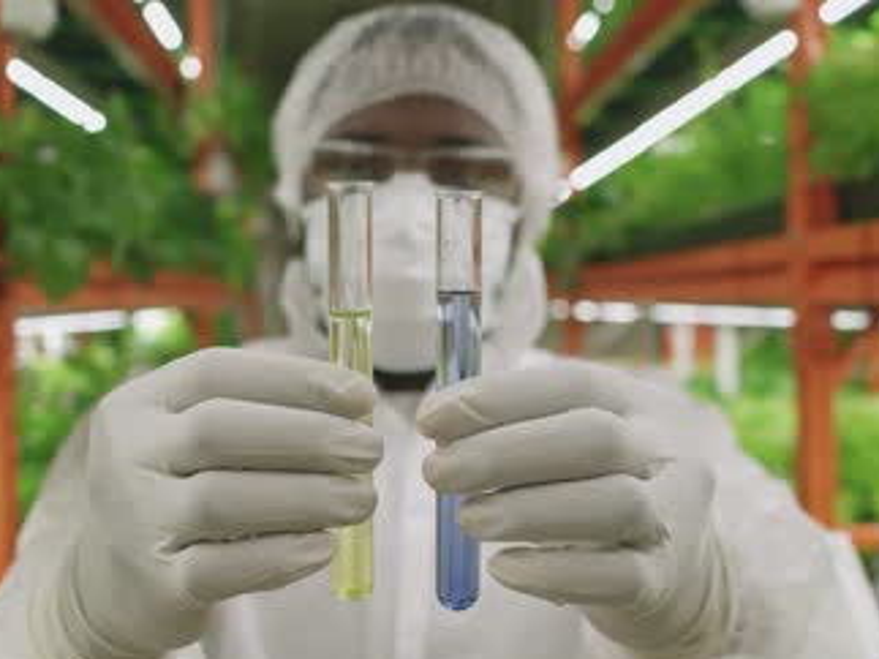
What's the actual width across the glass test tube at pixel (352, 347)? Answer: 1.5 cm
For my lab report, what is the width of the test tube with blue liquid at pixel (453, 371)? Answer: 1.5 cm
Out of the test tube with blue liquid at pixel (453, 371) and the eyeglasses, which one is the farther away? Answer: the eyeglasses
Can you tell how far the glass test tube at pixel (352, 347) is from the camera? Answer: 65.4 cm
